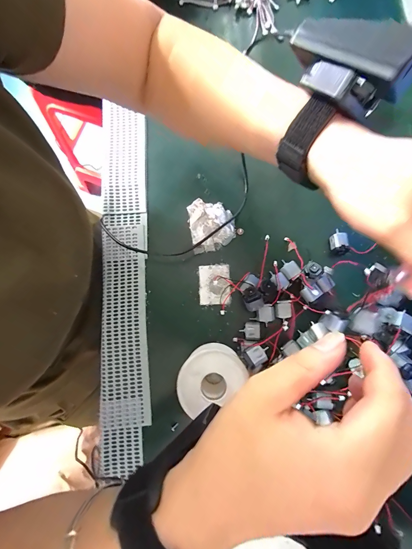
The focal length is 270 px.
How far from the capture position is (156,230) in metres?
0.335

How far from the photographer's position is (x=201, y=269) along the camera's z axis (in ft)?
1.062

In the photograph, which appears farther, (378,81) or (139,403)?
(139,403)

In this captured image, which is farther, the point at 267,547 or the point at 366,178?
the point at 267,547

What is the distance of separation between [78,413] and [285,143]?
1.510 feet

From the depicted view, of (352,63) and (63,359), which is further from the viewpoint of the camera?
(63,359)

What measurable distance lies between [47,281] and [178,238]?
15.9 centimetres

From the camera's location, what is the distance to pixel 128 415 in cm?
29.7

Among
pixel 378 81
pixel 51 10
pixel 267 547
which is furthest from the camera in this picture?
pixel 267 547

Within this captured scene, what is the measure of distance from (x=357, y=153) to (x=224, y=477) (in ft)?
0.601

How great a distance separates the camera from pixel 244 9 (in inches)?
15.17

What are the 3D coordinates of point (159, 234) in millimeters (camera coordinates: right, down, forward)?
(-57, -49, 334)

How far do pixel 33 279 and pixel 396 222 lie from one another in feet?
0.761

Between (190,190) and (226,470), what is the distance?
29.8 centimetres

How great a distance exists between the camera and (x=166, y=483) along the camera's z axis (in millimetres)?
139

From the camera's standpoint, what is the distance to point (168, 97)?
23.9 centimetres

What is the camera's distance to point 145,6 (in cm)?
22.1

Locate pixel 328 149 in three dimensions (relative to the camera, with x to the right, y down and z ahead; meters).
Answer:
(0.074, -0.076, 0.165)

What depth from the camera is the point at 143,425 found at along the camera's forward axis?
295 millimetres

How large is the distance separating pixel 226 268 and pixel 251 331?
0.254 ft

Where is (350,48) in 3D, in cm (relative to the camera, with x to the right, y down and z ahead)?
(7.9, -12.4, 14.8)

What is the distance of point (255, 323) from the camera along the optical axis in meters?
0.296

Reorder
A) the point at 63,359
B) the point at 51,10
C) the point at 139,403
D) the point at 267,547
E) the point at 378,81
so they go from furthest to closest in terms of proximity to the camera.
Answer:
the point at 63,359, the point at 139,403, the point at 267,547, the point at 51,10, the point at 378,81
